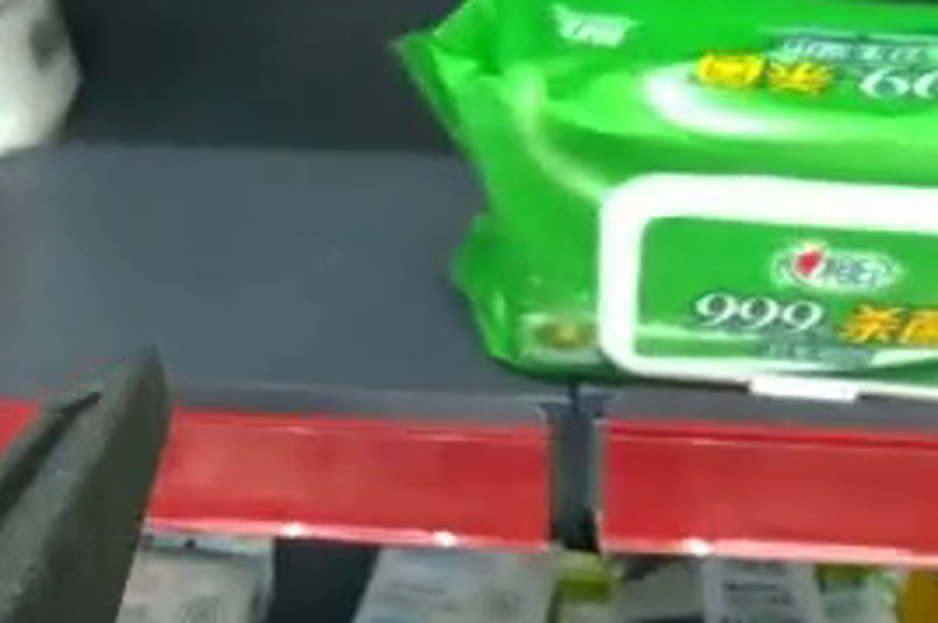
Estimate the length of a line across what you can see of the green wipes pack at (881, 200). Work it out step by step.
Real span ≈ 10.3 cm
Edge pixels: (871, 388), (892, 4)
Apparent span = sqrt((892 - 871)^2 + (388 - 4)^2) = 385 px
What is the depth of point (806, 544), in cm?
35.5
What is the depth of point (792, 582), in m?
0.72
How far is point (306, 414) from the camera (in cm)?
35.4
